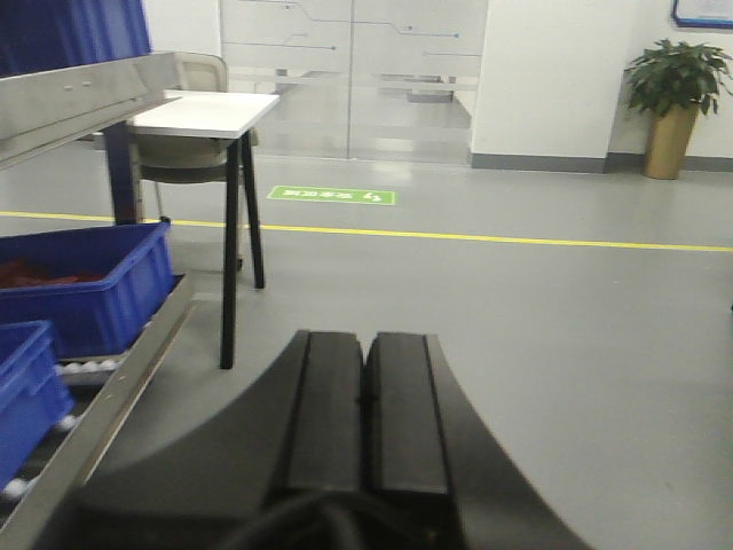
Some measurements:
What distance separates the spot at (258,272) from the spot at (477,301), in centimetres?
83.6 centimetres.
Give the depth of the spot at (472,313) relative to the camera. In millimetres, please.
2153 millimetres.
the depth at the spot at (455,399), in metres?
0.101 metres.
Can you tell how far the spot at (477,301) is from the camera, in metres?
2.227 metres.
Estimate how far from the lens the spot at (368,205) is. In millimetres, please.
3390 millimetres.
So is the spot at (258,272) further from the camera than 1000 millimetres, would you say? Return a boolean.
True
